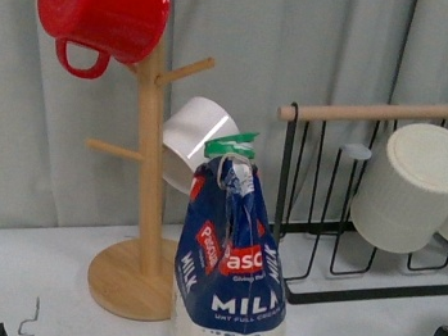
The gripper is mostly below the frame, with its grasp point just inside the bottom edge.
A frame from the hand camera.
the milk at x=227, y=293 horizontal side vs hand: right
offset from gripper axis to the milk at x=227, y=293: right: 0.029 m and down: 0.117 m
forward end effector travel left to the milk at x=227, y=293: 0.162 m
